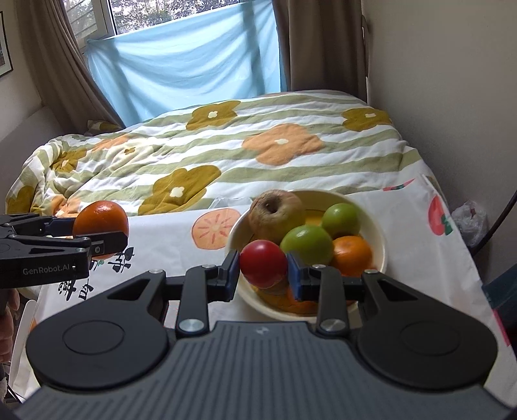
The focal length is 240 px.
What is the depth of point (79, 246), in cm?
13.4
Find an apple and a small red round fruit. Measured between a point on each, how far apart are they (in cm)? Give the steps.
Apple: pixel (277, 210), depth: about 29.7 cm
Small red round fruit: pixel (262, 261), depth: about 13.3 cm
Difference in the image plane: about 2.8 cm
Depth difference = 29.7 - 13.3 = 16.4 cm
Distance = sqrt(difference in the image plane^2 + depth difference^2) = sqrt(2.8^2 + 16.4^2) = 16.6 cm
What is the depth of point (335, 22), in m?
1.077
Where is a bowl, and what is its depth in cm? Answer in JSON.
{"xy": [316, 202], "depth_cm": 35.8}
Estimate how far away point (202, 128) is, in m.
1.091
